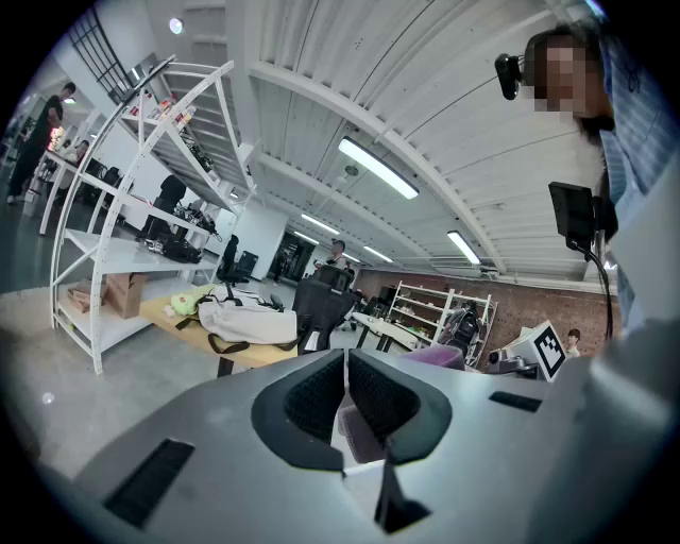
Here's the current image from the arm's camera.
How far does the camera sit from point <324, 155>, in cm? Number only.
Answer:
235.5
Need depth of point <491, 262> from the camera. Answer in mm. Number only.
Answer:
3073
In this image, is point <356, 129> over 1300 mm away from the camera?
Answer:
yep
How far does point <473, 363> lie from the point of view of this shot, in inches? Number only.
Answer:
108.1
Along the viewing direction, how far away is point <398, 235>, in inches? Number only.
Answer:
156.7
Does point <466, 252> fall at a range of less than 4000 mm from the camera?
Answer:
yep
